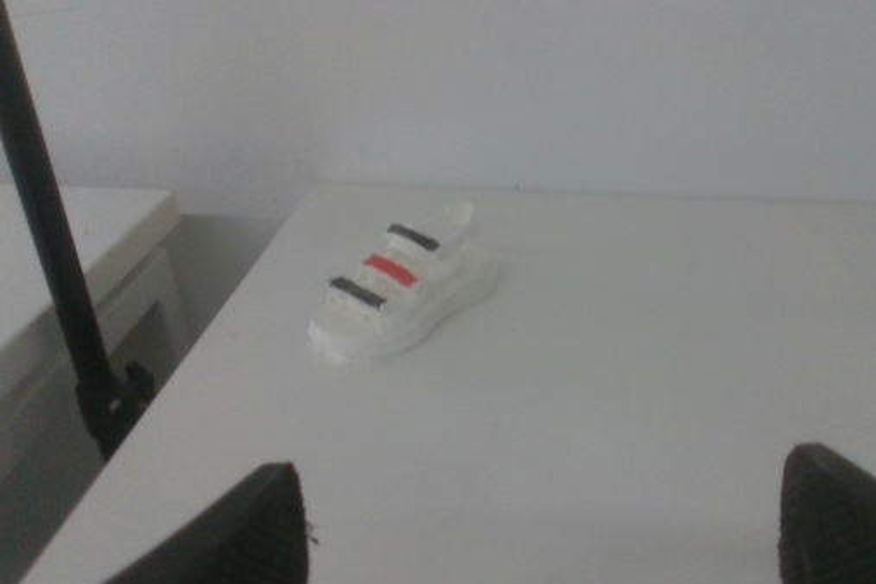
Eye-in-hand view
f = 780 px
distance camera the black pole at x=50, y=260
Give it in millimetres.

431

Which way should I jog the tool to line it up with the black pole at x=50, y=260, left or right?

left

